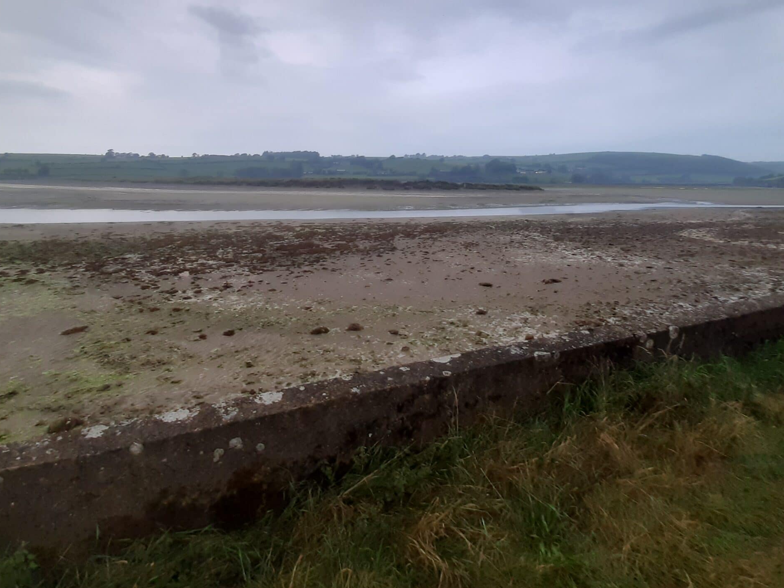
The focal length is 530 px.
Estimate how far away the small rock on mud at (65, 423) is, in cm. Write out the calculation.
Endpoints: (47, 429), (84, 421)
Physical size ≈ 17.2 cm
Size in pixels = √((84 - 47)² + (429 - 421)²) = 38 px
Depth = focal length · physical size / size in pixels = 530 · 17.2 / 38 = 239.9 cm
